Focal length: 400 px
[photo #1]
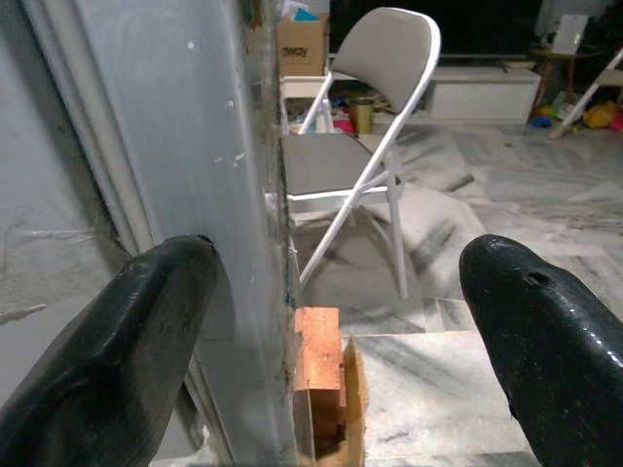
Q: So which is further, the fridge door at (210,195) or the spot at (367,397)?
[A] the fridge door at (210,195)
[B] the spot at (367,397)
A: B
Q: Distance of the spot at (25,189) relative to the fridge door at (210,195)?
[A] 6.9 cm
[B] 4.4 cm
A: B
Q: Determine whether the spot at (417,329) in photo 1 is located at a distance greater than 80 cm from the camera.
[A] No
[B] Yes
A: B
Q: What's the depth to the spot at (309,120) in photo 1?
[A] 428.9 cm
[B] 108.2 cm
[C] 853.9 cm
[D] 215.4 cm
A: B
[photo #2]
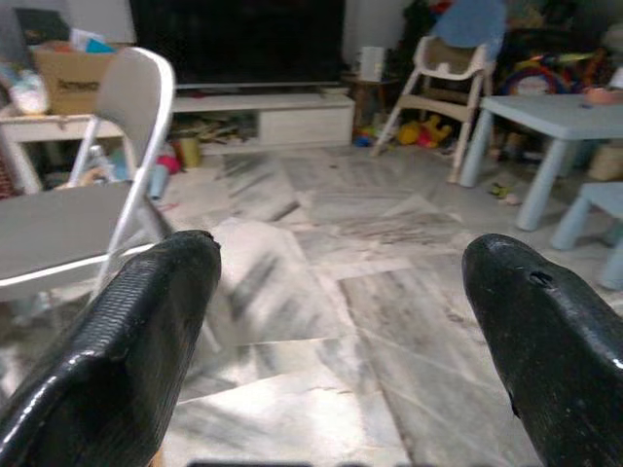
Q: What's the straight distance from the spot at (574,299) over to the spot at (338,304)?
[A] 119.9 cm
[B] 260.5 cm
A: A
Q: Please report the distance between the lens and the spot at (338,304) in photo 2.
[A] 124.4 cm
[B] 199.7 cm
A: A
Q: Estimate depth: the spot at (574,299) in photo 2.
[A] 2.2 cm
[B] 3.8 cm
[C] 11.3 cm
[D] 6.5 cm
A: D
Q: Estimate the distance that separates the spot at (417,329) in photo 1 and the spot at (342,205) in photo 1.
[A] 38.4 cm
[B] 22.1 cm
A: A
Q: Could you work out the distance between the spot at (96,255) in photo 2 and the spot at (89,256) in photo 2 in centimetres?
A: 1.2 cm
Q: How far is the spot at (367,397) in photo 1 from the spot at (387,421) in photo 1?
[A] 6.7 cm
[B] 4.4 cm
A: A
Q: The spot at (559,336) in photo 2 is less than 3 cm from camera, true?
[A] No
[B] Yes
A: A
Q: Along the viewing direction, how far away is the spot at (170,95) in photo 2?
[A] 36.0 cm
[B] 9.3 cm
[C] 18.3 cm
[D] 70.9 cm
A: D
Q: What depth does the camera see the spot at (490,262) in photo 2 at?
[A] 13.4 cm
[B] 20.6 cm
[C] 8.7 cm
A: C
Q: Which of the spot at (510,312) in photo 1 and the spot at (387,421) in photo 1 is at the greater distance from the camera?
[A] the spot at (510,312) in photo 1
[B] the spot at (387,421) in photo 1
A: B
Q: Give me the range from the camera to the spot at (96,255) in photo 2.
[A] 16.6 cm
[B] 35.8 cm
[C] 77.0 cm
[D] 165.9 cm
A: C
